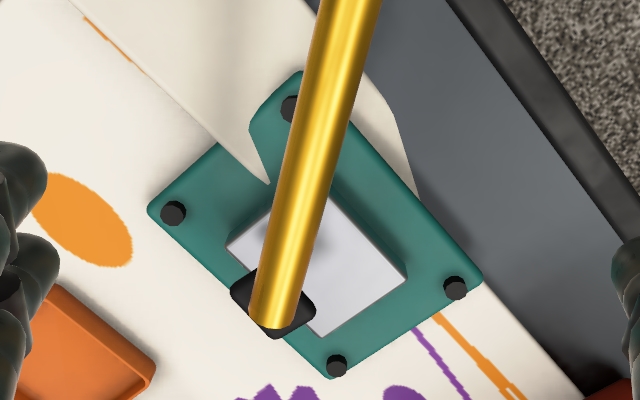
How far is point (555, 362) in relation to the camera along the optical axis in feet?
1.45

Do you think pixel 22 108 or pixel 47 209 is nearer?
pixel 22 108

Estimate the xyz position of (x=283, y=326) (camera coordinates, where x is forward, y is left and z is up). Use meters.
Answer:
(0.290, 0.020, -0.069)

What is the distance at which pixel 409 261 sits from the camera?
14.80 inches

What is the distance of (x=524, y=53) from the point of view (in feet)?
1.10

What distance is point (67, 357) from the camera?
0.43 m

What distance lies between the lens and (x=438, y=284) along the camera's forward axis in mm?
383

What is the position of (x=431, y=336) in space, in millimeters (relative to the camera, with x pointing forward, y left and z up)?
(419, -87, -107)

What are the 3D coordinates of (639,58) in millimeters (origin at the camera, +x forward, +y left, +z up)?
(1062, -633, 280)

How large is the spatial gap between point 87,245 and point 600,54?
103.7 centimetres

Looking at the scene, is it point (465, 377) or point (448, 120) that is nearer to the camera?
point (448, 120)

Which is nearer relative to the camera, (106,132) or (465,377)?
(106,132)

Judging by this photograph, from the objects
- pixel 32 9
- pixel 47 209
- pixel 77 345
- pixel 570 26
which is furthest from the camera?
pixel 570 26

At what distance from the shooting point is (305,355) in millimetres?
413

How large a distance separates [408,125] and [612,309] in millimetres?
223

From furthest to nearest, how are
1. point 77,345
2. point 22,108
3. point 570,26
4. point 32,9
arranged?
point 570,26, point 77,345, point 22,108, point 32,9

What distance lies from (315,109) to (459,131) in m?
0.16

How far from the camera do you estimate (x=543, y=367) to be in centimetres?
42.8

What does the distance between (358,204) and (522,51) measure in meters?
0.14

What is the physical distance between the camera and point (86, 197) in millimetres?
379

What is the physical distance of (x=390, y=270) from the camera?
354mm

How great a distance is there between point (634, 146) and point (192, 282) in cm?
107.1

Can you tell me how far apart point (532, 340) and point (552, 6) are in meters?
0.82
